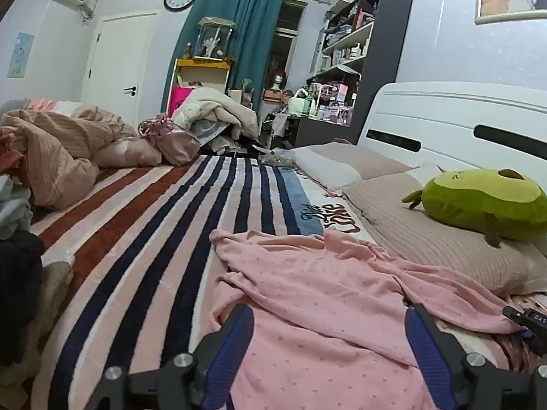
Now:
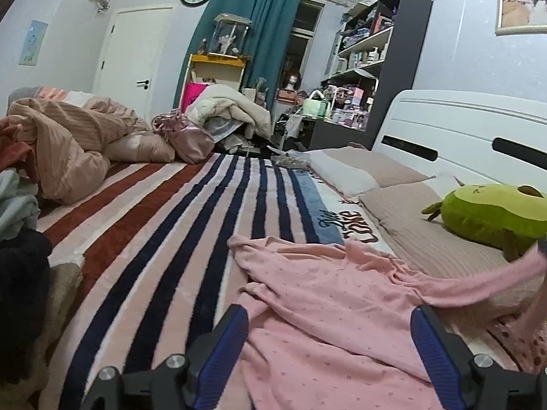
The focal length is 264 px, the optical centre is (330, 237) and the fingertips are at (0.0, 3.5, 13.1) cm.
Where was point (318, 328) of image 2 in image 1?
[291, 312]
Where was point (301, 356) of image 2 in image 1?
[273, 338]
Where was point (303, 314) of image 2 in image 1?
[278, 300]
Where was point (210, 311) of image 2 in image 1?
[191, 300]
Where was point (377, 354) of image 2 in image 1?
[351, 337]
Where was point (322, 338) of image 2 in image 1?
[295, 322]
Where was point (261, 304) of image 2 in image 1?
[237, 292]
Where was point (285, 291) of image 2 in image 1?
[261, 279]
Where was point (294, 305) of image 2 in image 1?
[269, 291]
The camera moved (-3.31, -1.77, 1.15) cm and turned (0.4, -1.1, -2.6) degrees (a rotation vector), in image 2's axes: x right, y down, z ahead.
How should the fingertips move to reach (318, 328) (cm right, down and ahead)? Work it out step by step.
Match in image 1: (291, 312)
Lens distortion: small
Without the rotation = (291, 312) rotated by (-0.4, 1.1, 2.6) degrees = (293, 312)
Disparity in x = 293 − 318 = -25 px
Pixels from centre = 293 − 330 = -37 px
Depth = (focal length × move right − pixels from centre × move ahead) ÷ disparity = (264 × (-3.31) − (-37) × 1.15) ÷ (-25) = (-873.84 − (-42.55)) ÷ (-25) = -831.29 ÷ (-25) = 33.3 cm
Right of the camera ≈ -1.6 cm
Down from the camera ≈ 11.9 cm
From the fingertips = (right, down, depth) − fingertips = (-1.6, 11.9, 33.3) − (0.0, 3.5, 13.1) = (-1.6, 8.4, 20.2) cm
If I closed now, would that point be between the fingertips? no
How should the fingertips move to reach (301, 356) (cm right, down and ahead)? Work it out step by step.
Match in image 1: (273, 338)
Lens distortion: too large to triangulate
Depth by eye ≈ 28.7 cm
Right of the camera ≈ -3.4 cm
Down from the camera ≈ 13.9 cm
From the fingertips = (right, down, depth) − fingertips = (-3.4, 13.9, 28.7) − (0.0, 3.5, 13.1) = (-3.4, 10.4, 15.6) cm
If I closed now, would that point be between the fingertips? no
